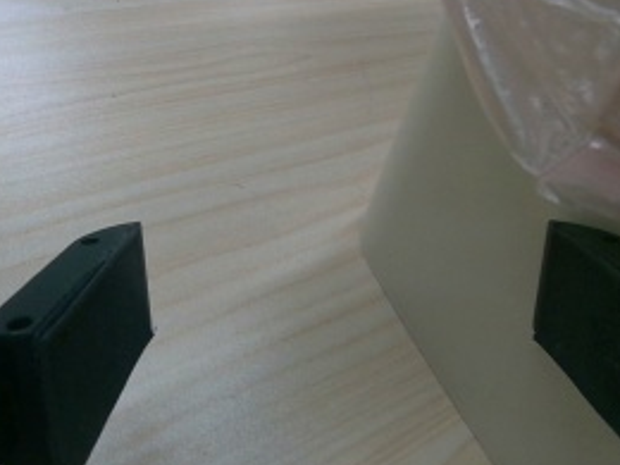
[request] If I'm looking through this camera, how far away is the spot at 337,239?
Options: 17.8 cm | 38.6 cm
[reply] 17.8 cm
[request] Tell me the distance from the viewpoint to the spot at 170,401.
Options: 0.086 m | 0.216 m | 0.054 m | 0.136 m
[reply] 0.136 m
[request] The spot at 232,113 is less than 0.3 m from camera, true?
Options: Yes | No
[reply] Yes
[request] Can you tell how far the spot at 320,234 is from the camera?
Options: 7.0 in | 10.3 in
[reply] 7.0 in
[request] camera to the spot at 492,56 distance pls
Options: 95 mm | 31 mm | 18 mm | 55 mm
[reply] 95 mm
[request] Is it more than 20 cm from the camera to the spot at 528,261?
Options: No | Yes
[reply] No
